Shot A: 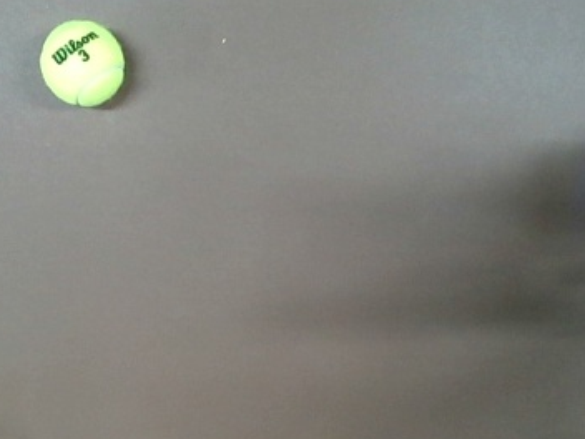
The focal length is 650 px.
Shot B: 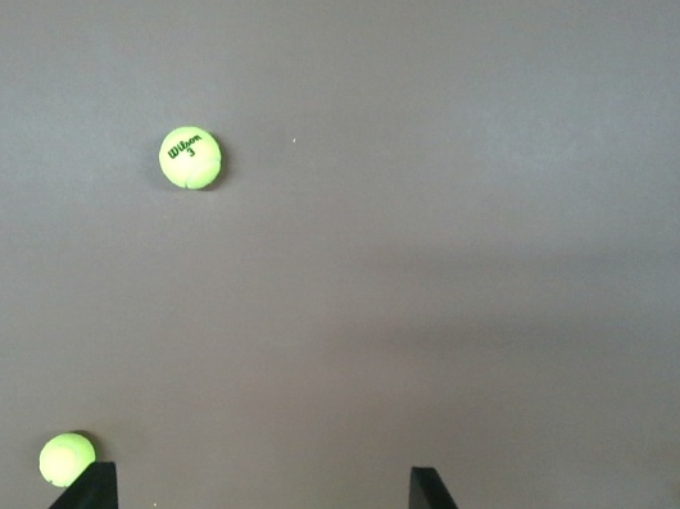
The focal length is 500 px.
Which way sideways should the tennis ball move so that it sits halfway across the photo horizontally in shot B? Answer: right
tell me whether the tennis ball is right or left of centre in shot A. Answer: left
